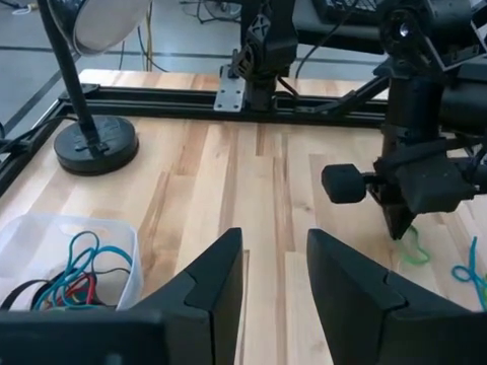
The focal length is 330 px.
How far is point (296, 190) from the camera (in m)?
0.49
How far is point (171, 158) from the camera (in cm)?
53.1
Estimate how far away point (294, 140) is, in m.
0.57
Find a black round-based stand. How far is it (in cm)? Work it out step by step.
Pixel: (93, 158)
Edges: (59, 159), (135, 131)
Size in pixels = sqrt((135 - 59)^2 + (159 - 131)^2) = 81 px
Real size: about 12.0 cm
Distance from the camera = focal length * real size / size in pixels = 330 * 12.0 / 81 = 48.9 cm
